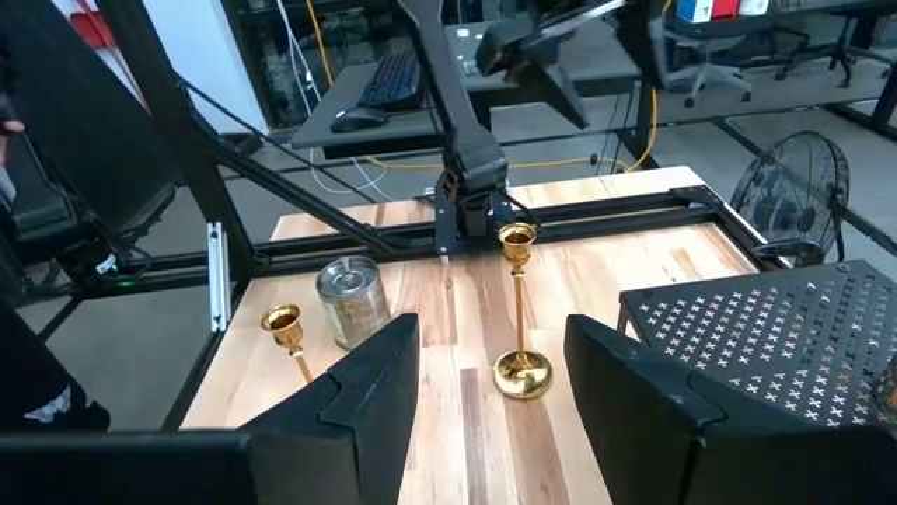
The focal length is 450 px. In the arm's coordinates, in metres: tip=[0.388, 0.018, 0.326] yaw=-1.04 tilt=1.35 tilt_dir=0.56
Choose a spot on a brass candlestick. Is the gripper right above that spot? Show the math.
Brass candlestick: pixel (519, 316)
Spot straight below the gripper: below the picture
Gap right in the picture ≈ 0.021 m
Gap up in the picture ≈ 0.268 m
Picture right, in the arm's axes = (cos(yaw), sin(yaw)) = (cos(-1.04), sin(-1.04)) = (0.506, -0.862)
Picture up, in the arm's axes = (-sin(yaw), cos(yaw)) = (0.862, 0.506)
Move = gap right × picture right + gap up × picture up = 0.021 × (0.506, -0.862) + 0.268 × (0.862, 0.506) = (0.242, 0.118) m
Goal = tip + move = (0.388, 0.018) + (0.242, 0.118) = (0.630, 0.136) m
Length of the move = √(0.242² + 0.118²) = 0.269 m
Lined up (within 0.02 m)? 0.269 ≥ 0.02, so no
